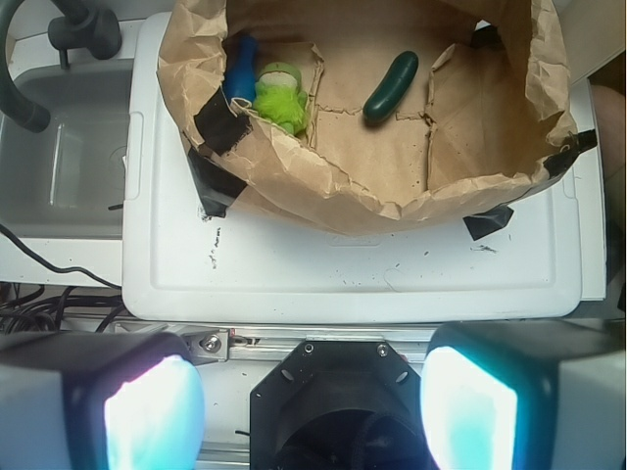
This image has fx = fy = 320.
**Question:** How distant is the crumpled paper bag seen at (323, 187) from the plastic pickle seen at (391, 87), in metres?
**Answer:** About 0.16 metres

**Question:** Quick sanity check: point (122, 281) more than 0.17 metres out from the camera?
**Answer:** Yep

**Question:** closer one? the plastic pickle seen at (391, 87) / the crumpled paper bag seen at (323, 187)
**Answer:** The crumpled paper bag

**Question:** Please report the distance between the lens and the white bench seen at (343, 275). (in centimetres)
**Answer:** About 28 centimetres

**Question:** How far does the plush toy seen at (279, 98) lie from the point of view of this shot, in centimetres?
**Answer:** About 25 centimetres

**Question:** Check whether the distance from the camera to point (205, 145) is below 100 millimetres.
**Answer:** Nope

